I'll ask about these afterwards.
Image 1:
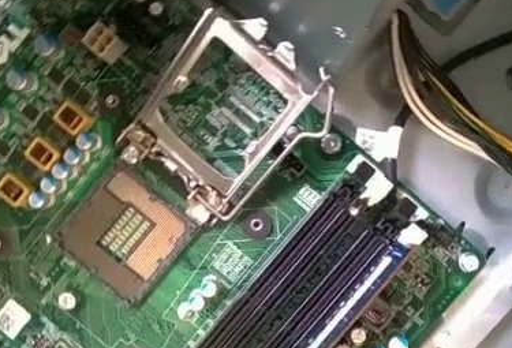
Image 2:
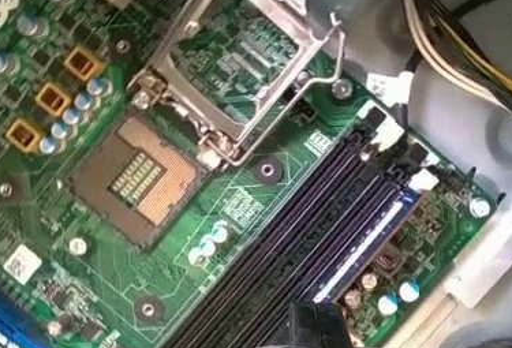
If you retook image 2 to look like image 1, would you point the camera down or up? up
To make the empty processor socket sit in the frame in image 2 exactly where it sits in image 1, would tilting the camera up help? yes
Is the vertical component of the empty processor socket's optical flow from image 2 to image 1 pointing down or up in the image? down
